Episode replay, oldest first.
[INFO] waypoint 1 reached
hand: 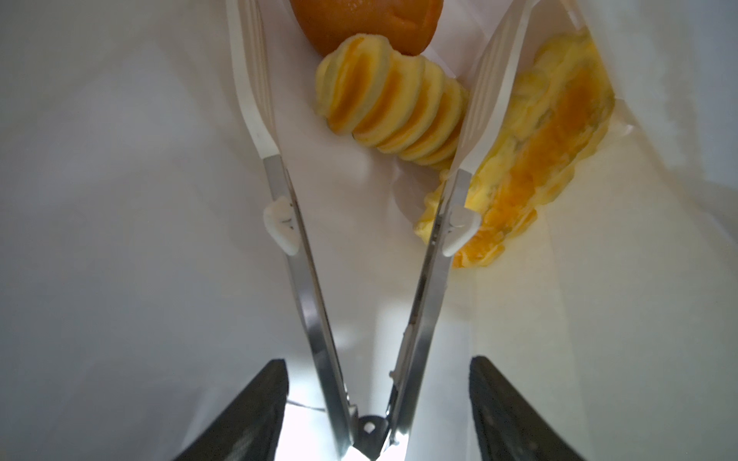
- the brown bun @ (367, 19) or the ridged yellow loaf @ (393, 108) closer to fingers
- The ridged yellow loaf is the nearer one.
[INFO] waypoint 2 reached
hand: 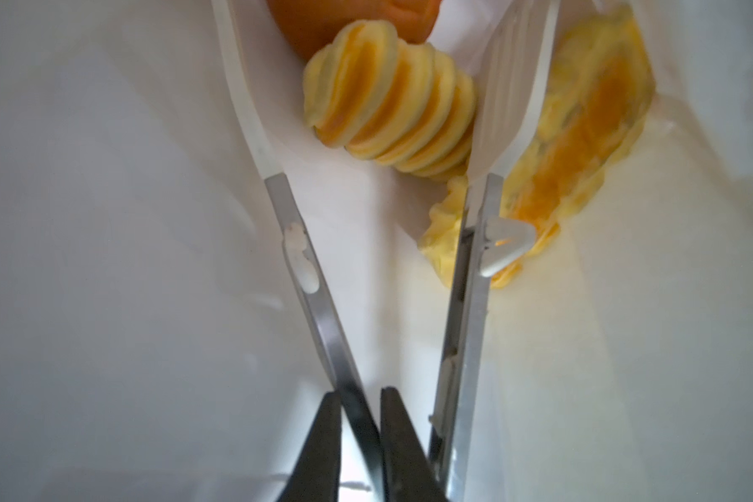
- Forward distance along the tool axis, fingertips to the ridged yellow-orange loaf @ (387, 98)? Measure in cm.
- Something like 8.2 centimetres.
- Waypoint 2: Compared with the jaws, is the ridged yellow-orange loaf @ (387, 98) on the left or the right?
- Should be right.
